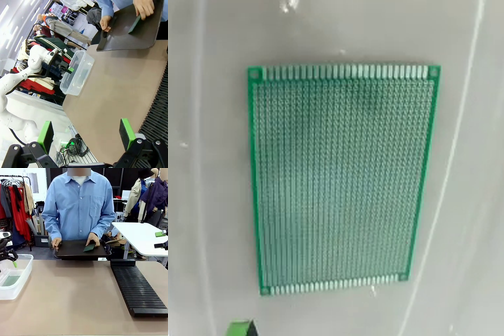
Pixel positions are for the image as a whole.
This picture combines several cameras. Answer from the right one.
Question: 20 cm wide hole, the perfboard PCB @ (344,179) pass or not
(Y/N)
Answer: Y

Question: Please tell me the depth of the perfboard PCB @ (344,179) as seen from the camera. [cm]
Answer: 21.9 cm

